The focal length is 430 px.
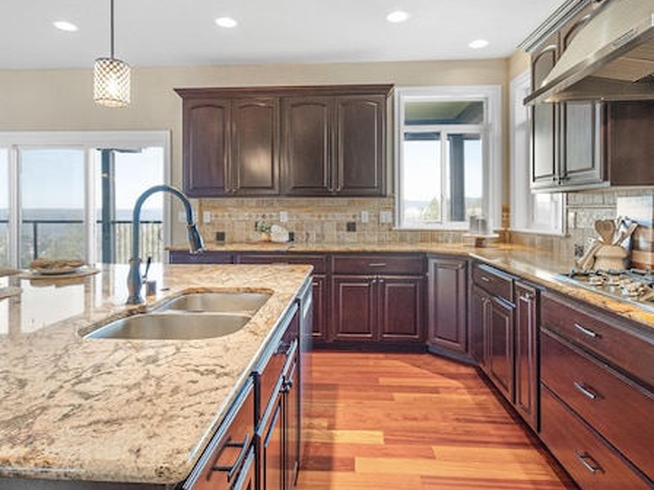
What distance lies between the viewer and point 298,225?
4.26 metres

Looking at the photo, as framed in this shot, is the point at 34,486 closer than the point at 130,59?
Yes

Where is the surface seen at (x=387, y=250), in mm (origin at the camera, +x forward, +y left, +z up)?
(3592, -505, -35)

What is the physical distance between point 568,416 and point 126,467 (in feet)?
6.14

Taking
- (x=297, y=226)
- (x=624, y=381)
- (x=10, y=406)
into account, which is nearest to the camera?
(x=10, y=406)

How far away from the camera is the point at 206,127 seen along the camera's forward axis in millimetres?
3906

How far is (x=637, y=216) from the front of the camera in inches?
89.2

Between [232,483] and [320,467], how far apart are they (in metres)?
1.35

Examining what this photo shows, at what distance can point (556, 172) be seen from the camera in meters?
2.52

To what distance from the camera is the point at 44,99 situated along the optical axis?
435 centimetres

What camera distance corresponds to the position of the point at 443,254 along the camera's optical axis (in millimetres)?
3396

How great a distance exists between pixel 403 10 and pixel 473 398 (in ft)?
8.89

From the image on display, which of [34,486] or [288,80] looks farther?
[288,80]

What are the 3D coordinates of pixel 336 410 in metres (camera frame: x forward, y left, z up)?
(2.62, -0.06, -0.98)

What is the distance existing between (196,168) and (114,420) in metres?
3.55

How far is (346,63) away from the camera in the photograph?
4.10 metres

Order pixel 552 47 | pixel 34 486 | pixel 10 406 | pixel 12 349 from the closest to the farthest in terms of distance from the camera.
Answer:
pixel 34 486, pixel 10 406, pixel 12 349, pixel 552 47

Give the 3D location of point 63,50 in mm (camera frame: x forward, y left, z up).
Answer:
(3796, 2390, 1772)

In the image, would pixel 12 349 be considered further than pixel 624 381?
No

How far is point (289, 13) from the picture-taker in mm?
3067

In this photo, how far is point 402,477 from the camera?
1.99m

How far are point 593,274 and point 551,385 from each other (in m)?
0.54

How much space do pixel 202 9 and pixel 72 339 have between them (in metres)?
2.76
